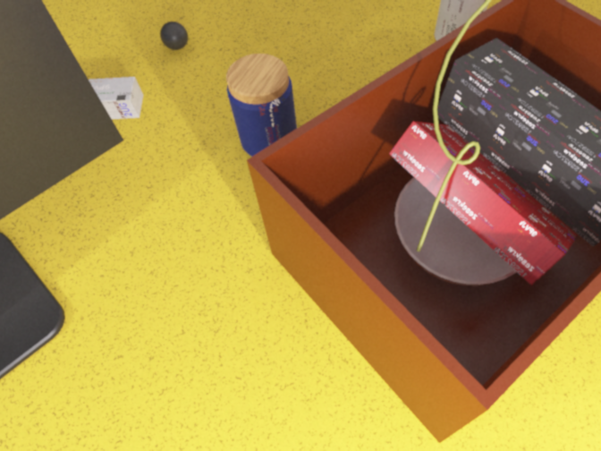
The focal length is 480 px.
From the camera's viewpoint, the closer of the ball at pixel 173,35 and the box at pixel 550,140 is the box.
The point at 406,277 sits 0.517 metres from the camera.
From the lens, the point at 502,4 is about 0.487 metres away.
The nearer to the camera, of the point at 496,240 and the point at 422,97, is the point at 496,240.
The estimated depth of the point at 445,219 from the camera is 0.547 metres.
